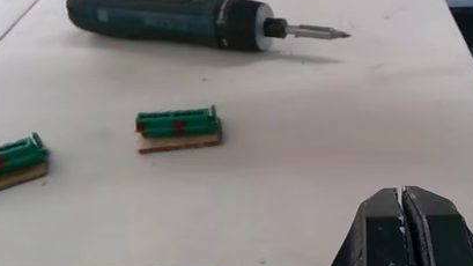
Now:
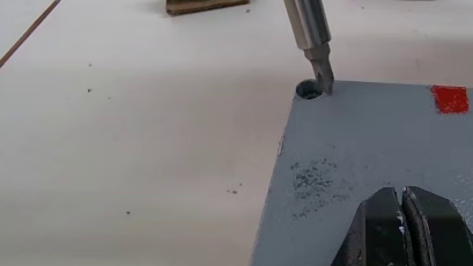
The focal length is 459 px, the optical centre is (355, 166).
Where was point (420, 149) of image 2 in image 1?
out of view
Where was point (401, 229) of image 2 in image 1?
on the gripper
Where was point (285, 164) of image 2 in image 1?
out of view
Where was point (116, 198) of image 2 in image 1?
out of view
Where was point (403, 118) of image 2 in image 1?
out of view
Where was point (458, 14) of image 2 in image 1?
[239, 157]
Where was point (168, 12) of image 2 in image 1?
out of view
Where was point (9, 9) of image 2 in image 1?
out of view
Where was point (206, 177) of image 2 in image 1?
out of view
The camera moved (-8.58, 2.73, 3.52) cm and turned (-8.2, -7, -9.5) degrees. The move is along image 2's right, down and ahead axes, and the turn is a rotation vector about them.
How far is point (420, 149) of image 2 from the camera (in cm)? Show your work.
Same point in image 1: out of view, so can't triangulate
Estimated depth ≈ 11.3 cm
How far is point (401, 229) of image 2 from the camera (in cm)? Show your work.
Same point in image 1: it moves with the camera, so can't triangulate
Estimated depth ≈ 8.3 cm
